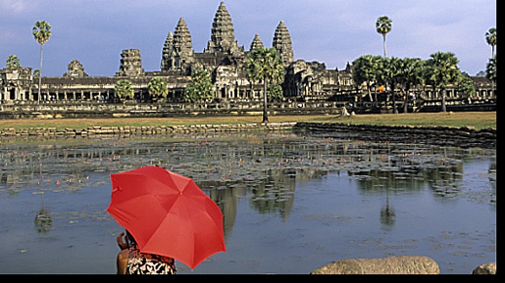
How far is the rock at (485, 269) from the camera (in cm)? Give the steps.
Edge pixels: (472, 270), (496, 270)
Actual span ≈ 24.6 cm
Span in pixels = 496 − 472 = 24 px
Focal length ≈ 610 px
Distance from the camera = focal length × actual span ÷ span in pixels = 610 × 24.6 ÷ 24 = 625.2 cm
